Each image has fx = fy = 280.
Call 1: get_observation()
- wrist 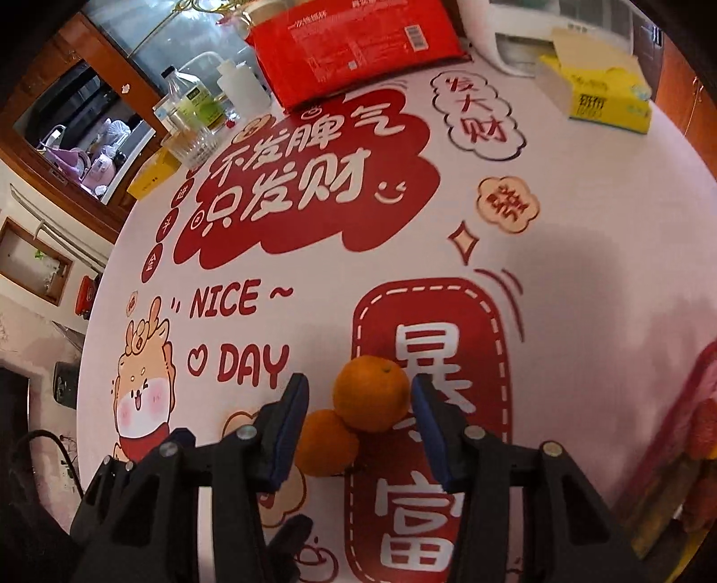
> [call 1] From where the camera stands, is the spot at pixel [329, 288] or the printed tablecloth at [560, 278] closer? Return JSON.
{"result": "printed tablecloth at [560, 278]"}
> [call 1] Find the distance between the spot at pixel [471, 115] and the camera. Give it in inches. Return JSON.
{"result_in": 8.5}
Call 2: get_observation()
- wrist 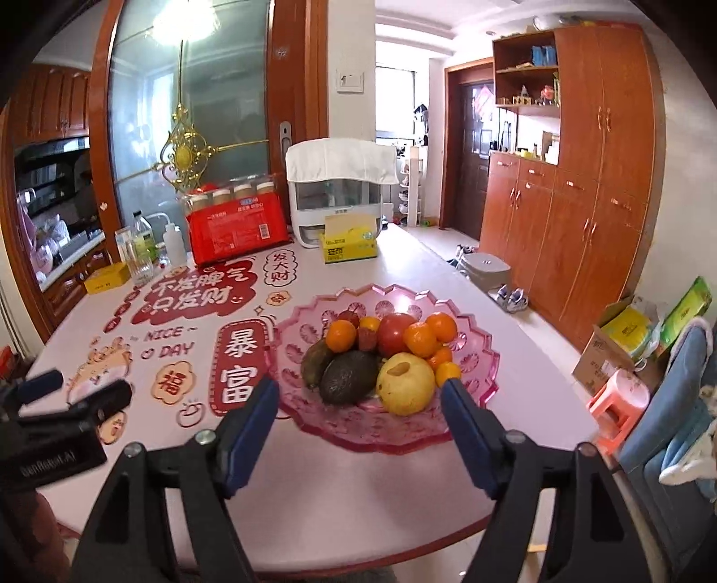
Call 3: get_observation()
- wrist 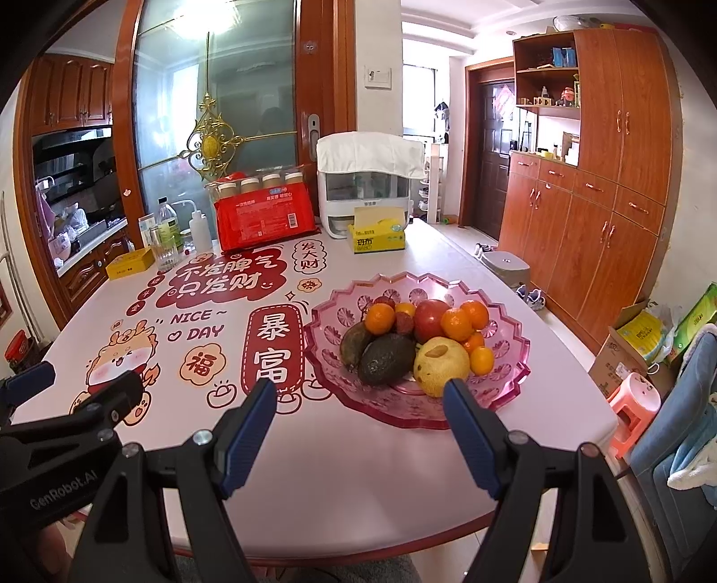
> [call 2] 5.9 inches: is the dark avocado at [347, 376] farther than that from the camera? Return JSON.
{"result": true}
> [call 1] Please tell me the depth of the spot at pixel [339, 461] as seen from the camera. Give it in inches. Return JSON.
{"result_in": 5.0}
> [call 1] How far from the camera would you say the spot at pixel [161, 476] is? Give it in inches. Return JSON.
{"result_in": 2.0}
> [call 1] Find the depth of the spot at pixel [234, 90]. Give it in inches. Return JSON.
{"result_in": 12.8}
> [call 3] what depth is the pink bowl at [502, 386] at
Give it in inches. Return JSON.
{"result_in": 10.2}
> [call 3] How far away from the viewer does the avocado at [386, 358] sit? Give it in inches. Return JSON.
{"result_in": 12.1}
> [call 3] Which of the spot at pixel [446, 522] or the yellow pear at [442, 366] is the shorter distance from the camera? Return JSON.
{"result": "spot at pixel [446, 522]"}
